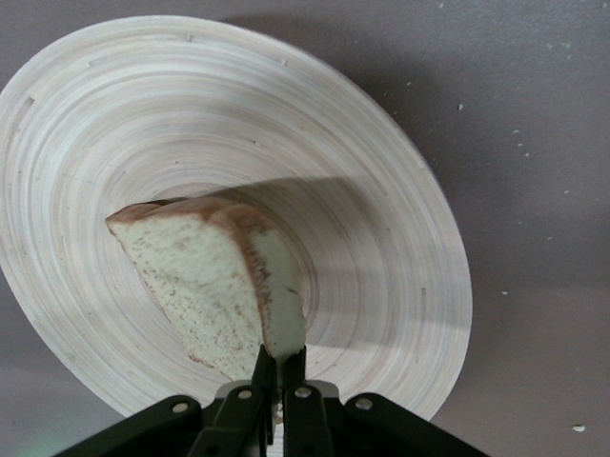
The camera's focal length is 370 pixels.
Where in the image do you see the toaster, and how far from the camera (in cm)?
Not in frame.
Quick one: how much further out is pixel (143, 400) than the plate @ (381, 238)?
About 11.0 cm.
Locate the toast with one point.
(205, 276)
